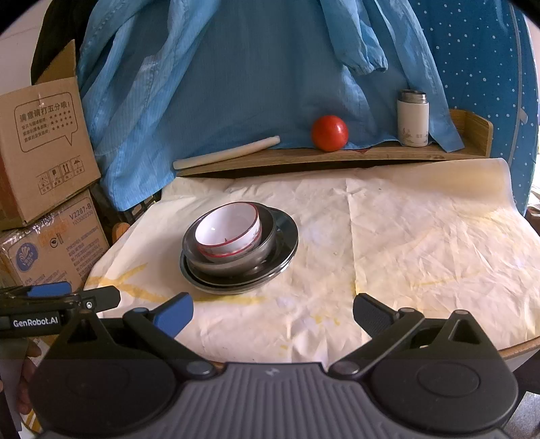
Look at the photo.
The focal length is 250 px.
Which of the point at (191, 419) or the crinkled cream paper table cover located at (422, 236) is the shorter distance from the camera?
point at (191, 419)
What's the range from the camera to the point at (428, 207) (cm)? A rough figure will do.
37
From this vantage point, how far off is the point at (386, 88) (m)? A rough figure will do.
0.40
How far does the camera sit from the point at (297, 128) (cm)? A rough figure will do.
49
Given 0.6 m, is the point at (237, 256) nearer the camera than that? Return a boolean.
True
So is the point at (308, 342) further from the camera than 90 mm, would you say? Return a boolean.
True
